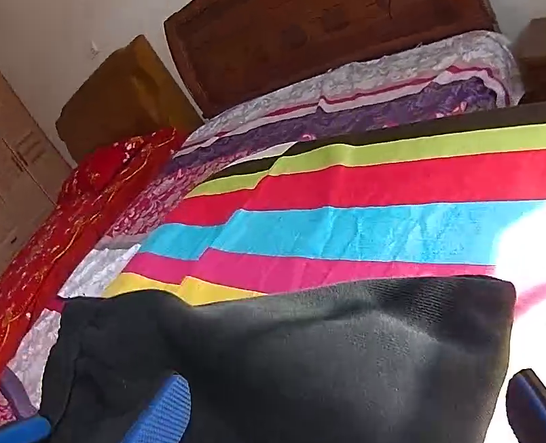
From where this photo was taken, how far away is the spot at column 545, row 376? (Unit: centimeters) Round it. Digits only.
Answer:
17
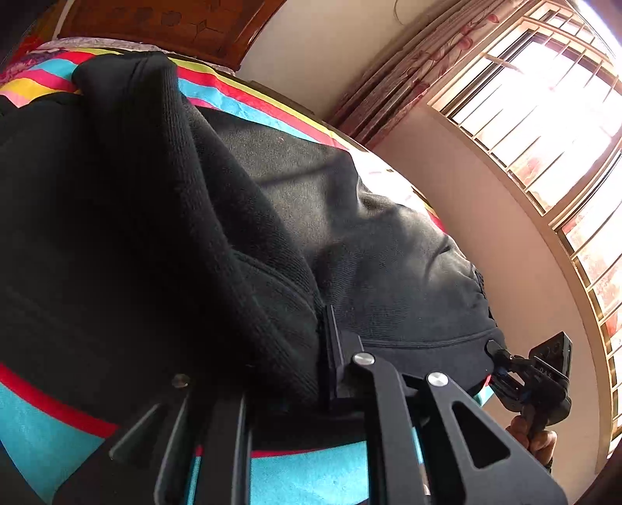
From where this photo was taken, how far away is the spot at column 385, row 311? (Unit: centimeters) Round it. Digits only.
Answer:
17
